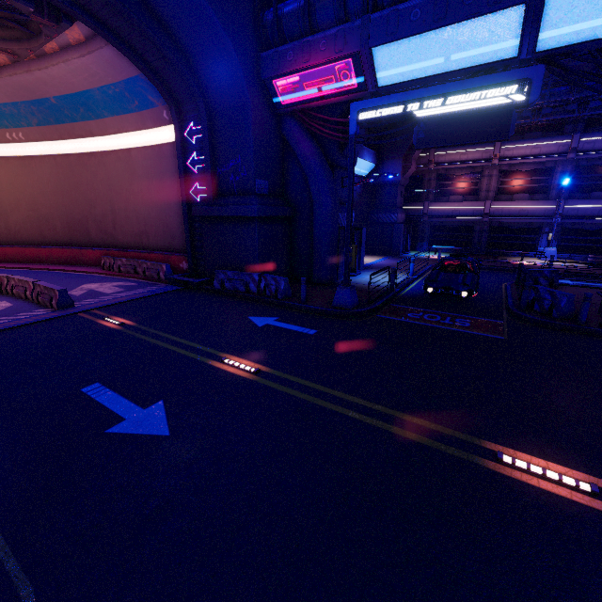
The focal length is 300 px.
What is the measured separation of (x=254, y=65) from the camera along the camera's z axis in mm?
13164

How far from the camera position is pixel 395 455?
16.1 ft

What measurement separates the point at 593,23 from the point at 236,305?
14.3m

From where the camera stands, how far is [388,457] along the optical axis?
486 centimetres

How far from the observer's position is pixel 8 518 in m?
3.88

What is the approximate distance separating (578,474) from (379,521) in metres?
3.28

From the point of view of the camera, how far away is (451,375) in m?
7.33

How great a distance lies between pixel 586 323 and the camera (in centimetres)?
1035

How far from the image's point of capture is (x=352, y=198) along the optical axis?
1116cm

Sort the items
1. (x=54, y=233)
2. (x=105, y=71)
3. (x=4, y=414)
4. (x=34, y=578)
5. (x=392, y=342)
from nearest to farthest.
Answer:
(x=34, y=578), (x=4, y=414), (x=392, y=342), (x=105, y=71), (x=54, y=233)

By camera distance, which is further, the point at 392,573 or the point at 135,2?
the point at 135,2

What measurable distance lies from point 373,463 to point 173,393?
4373mm

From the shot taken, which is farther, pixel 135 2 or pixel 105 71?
pixel 105 71

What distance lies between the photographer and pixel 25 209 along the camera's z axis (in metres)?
22.5

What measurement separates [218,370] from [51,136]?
2305 cm

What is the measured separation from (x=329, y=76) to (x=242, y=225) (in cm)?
720

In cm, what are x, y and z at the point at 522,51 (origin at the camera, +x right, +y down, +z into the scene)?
(691, -779, 939)

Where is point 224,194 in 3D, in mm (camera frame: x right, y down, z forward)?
(-3916, -5453, 15375)

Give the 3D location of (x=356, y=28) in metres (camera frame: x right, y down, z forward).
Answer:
(2.03, -9.88, 10.92)

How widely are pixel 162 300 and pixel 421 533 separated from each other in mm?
12968

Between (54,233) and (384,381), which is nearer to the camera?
(384,381)

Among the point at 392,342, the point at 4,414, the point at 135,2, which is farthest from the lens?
the point at 135,2

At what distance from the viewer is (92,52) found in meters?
14.1
